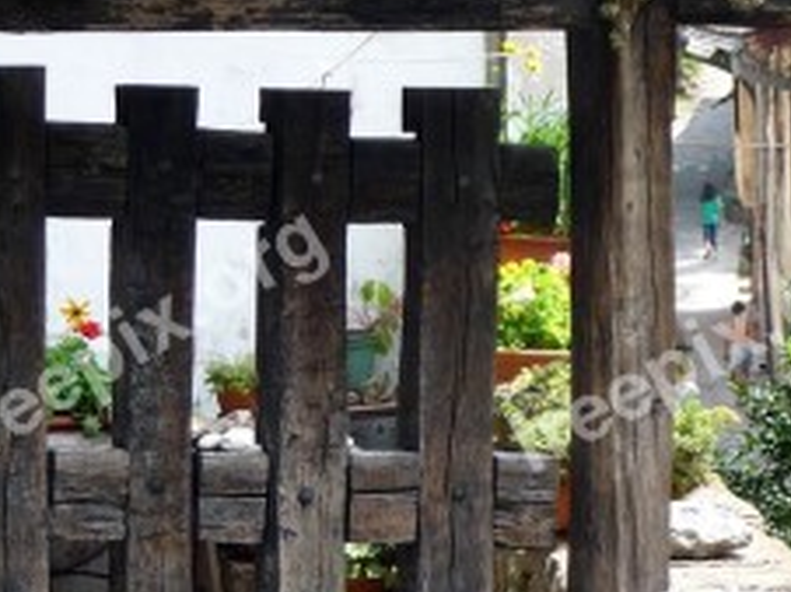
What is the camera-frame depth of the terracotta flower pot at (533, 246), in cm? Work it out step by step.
Edges: (498, 246), (568, 244)
Real span parallel to the image plane ≈ 25.8 cm
Span in pixels = sqrt((568 - 498)^2 + (246 - 244)^2) = 70 px
Focal length ≈ 3040 px
Distance from the camera = focal length * real span / span in pixels = 3040 * 25.8 / 70 = 1120.5 cm
